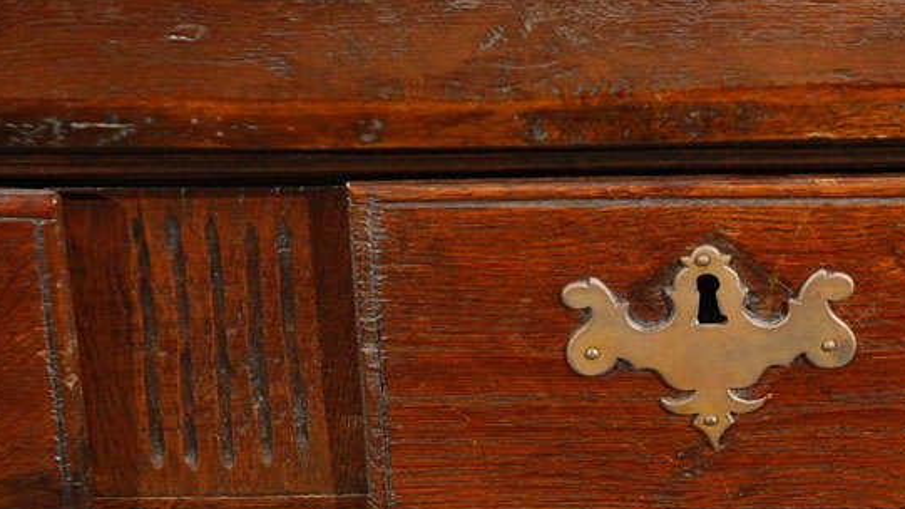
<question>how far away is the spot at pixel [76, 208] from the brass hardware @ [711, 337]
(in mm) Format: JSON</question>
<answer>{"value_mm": 215}</answer>
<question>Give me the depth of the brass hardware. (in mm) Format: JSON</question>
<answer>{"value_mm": 743}</answer>
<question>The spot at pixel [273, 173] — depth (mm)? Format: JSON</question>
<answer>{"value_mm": 745}</answer>
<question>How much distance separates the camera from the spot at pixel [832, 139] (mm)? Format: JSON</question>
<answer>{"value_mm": 736}</answer>
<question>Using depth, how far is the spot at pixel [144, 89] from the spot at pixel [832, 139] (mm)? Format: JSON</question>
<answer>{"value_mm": 225}</answer>
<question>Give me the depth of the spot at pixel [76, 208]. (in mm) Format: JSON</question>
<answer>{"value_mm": 753}</answer>
